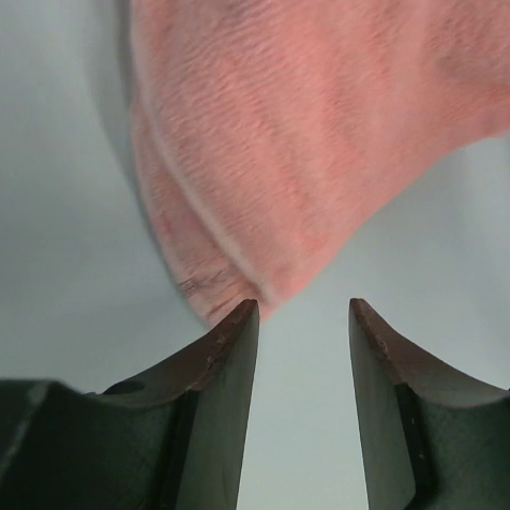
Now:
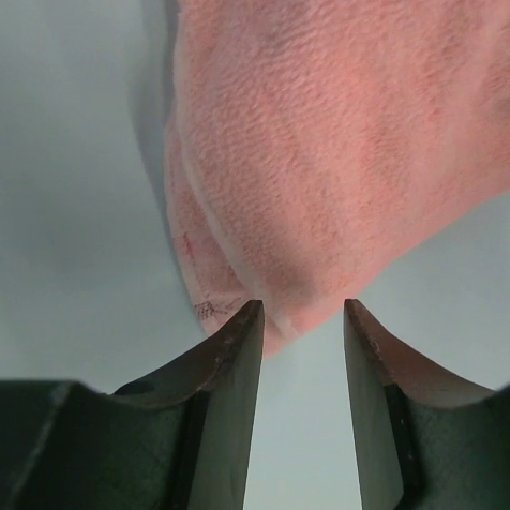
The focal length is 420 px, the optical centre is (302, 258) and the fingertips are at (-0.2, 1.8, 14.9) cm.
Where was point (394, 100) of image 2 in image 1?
[347, 60]
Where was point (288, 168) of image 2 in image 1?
[259, 132]
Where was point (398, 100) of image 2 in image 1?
[350, 60]
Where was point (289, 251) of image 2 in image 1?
[267, 215]
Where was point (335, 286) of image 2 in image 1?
[312, 248]
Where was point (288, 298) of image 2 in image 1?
[270, 263]
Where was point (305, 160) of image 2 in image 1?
[274, 123]
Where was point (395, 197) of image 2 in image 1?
[357, 156]
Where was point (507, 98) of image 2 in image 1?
[446, 55]
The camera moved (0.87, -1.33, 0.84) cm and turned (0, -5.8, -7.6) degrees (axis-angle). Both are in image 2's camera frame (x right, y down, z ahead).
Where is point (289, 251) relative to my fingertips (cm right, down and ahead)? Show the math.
Match in image 1: (267, 215)
Lens distortion: small
With the camera's turn undone = (267, 215) rotated by (0, 5.8, 7.6) degrees = (315, 214)
Shift in y = 214 - 251 = -37 px
Pixels from centre = 214 - 258 = -44 px
Depth = (focal length * move down - pixels from centre * move ahead) / shift = (420 * (-1.33) - (-44) * 0.84) / (-37) = (-558.6 - (-36.96)) / (-37) = -521.64 / (-37) = 14.1 cm
Right of the camera = (x - centre x) * depth / focal length = (289 - 302) * 14.1 / 420 = -0.4 cm
Down from the camera = (y - centre y) * depth / focal length = (251 - 258) * 14.1 / 420 = -0.2 cm
Offset = (right, down, depth) - fingertips = (-0.4, -0.2, 14.1) - (-0.2, 1.8, 14.9) = (-0.2, -2.0, -0.8) cm
Between the fingers? no
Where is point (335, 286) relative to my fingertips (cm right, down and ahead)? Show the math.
Match in image 1: (312, 248)
Lens distortion: small
With the camera's turn undone = (312, 248) rotated by (0, 5.8, 7.6) degrees = (356, 252)
Shift in y = 252 - 286 = -34 px
Pixels from centre = 252 - 258 = -6 px
Depth = (focal length * move down - pixels from centre * move ahead) / shift = (420 * (-1.33) - (-6) * 0.84) / (-34) = (-558.6 - (-5.04)) / (-34) = -553.56 / (-34) = 16.3 cm
Right of the camera = (x - centre x) * depth / focal length = (335 - 302) * 16.3 / 420 = 1.3 cm
Down from the camera = (y - centre y) * depth / focal length = (286 - 258) * 16.3 / 420 = 1.1 cm
Offset = (right, down, depth) - fingertips = (1.3, 1.1, 16.3) - (-0.2, 1.8, 14.9) = (1.5, -0.7, 1.4) cm
Between the fingers? maybe
